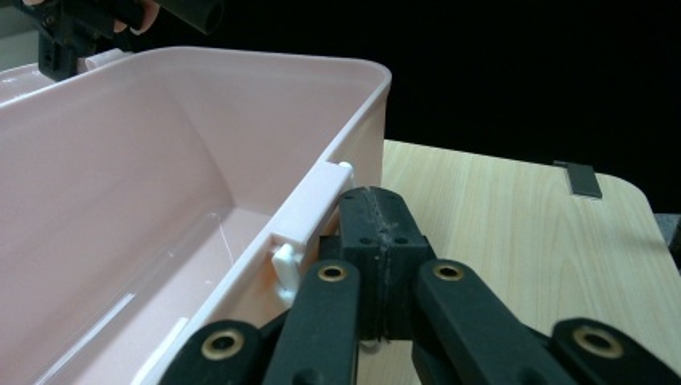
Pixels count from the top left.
**Question:** camera to the white latch at <310, 217> longer than camera to the box at <161, 161>?
**Answer:** Nope

**Question:** Give the depth of the spot at <252, 267> relative to the camera. Give it in millimetres.
**Answer:** ~75 millimetres

**Question:** How far apart, point to point, are the white latch at <310, 217> and the box at <161, 161>? Give it in millimetres.
**Answer:** ~205 millimetres

**Question:** Camera-to-spot at <37, 295> range? Give it in millimetres.
**Answer:** ~190 millimetres

**Question:** closer to camera: the spot at <180, 247> or the spot at <338, 89>?
**Answer:** The spot at <338, 89>

**Question:** What depth does the camera see the spot at <615, 295> at? Give it in millimetres.
**Answer:** ~210 millimetres

**Question:** I want to know how far the spot at <400, 279> is from the camera. Give it in millimetres.
**Answer:** ~77 millimetres

**Question:** What distance is there between the spot at <37, 295> and the spot at <477, 239>? Give it in millimetres.
**Answer:** ~273 millimetres

